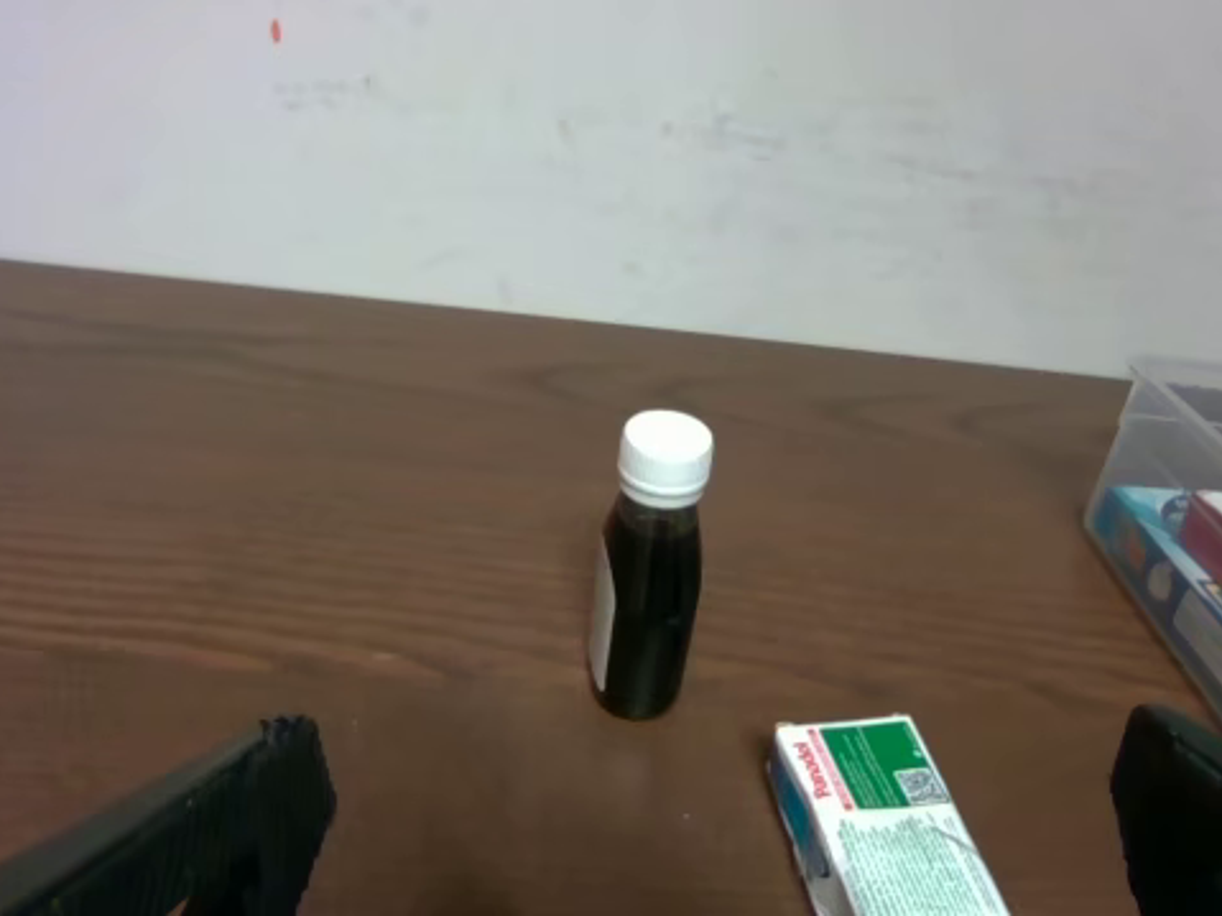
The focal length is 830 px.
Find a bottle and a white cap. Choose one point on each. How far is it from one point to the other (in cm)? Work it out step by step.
Bottle: pixel (649, 570), depth ≈ 27.6 cm
White cap: pixel (664, 458), depth ≈ 25.9 cm
Difference across the image ≈ 3.8 cm
Depth difference = 27.6 - 25.9 = 1.7 cm
Distance = √(difference across the image² + depth difference²) = √(3.8² + 1.7²) = 4.2 cm
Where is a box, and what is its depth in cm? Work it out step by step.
Position in the image: (886, 853)
Edge pixels: (794, 854), (951, 799)
Apparent size = √((951 - 794)² + (854 - 799)²) = 166 px
True size ≈ 5.2 cm
Distance = focal length · true size / apparent size = 830 · 5.2 / 166 = 26.0 cm
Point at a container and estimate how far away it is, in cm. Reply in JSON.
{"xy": [1174, 440], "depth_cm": 39.9}
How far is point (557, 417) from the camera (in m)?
0.49
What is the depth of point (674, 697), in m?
0.32
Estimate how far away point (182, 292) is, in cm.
56.7
